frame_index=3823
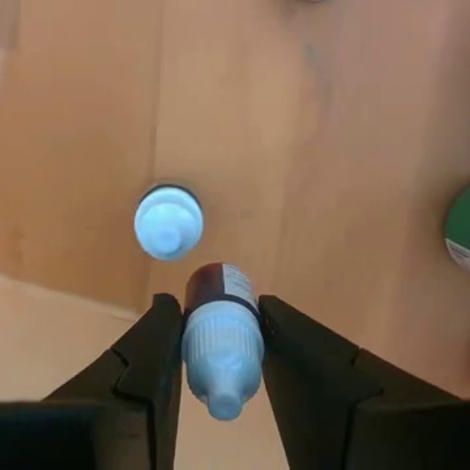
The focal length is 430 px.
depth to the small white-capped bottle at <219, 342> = 8 centimetres
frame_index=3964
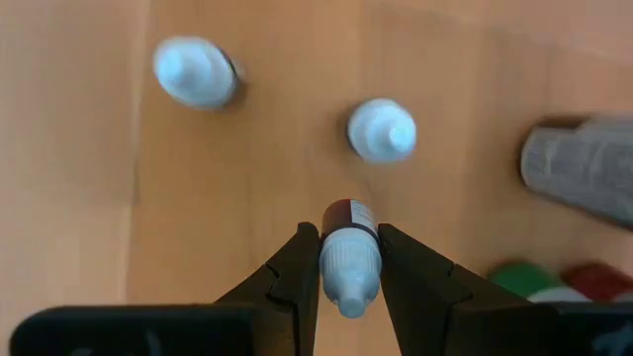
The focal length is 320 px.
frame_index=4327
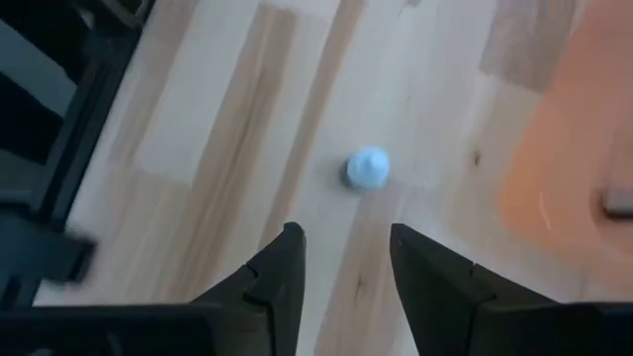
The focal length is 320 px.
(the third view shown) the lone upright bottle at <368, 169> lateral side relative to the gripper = right
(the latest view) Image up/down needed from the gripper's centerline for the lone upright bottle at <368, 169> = up
